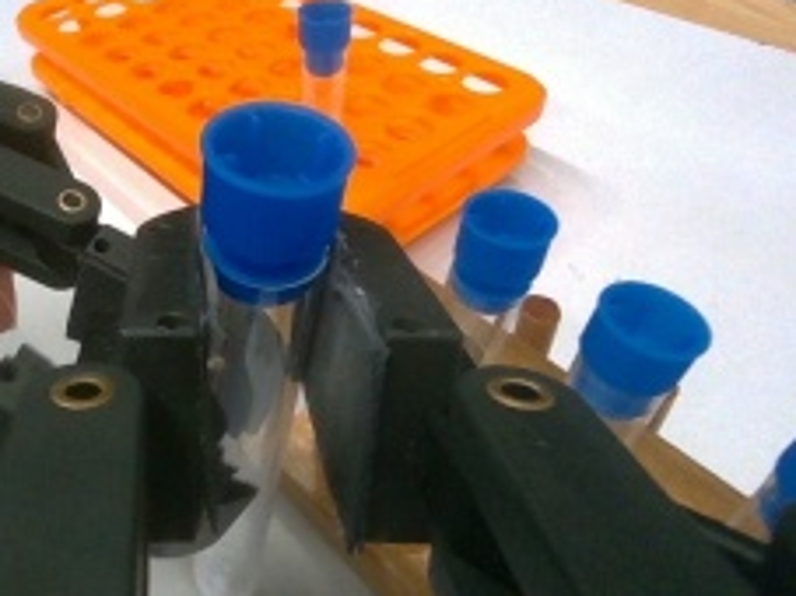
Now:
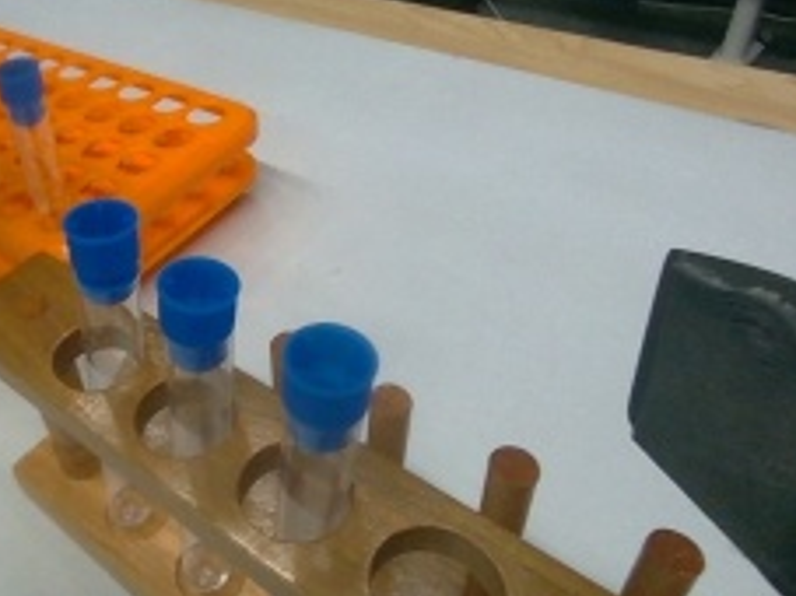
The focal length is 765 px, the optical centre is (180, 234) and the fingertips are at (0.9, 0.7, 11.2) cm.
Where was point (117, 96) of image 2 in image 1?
[377, 48]
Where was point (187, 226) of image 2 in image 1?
[448, 204]
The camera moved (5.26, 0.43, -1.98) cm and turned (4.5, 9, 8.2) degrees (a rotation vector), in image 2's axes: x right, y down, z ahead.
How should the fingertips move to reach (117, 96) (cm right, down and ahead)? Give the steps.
Match in image 1: (377, 48)
Lens distortion: small
With the camera's turn undone = (377, 48) rotated by (-4.5, -9, -8.2) degrees = (228, 98)
Disparity in x = 228 - 117 = 111 px
Pixels from centre = 228 - 180 = 48 px
Depth = (focal length * move right - pixels from centre * move ahead) / disparity = (765 * 5.26 - 48 * (-1.98)) / 111 = (4023.9 - (-95.04)) / 111 = 4118.94 / 111 = 37.1 cm
Right of the camera = (x - centre x) * depth / focal length = (117 - 180) * 37.1 / 765 = -3.1 cm
Down from the camera = (y - centre y) * depth / focal length = (96 - 234) * 37.1 / 765 = -6.7 cm
Offset = (right, down, depth) - fingertips = (-3.1, -6.7, 37.1) - (0.9, 0.7, 11.2) = (-4.0, -7.4, 25.9) cm
Between the fingers? no
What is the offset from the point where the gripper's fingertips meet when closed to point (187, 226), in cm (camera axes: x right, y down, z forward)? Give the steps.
Match in image 1: (448, 204)
Lens distortion: small
With the camera's turn undone = (448, 204) rotated by (-4.5, -9, -8.2) degrees = (317, 236)
Disparity in x = 317 - 187 = 130 px
Pixels from centre = 317 - 180 = 137 px
Depth = (focal length * move right - pixels from centre * move ahead) / disparity = (765 * 5.26 - 137 * (-1.98)) / 130 = (4023.9 - (-271.26)) / 130 = 4295.16 / 130 = 33.0 cm
Right of the camera = (x - centre x) * depth / focal length = (187 - 180) * 33.0 / 765 = 0.3 cm
Down from the camera = (y - centre y) * depth / focal length = (226 - 234) * 33.0 / 765 = -0.3 cm
Offset = (right, down, depth) - fingertips = (0.3, -0.3, 33.0) - (0.9, 0.7, 11.2) = (-0.6, -1.0, 21.8) cm
Between the fingers? no
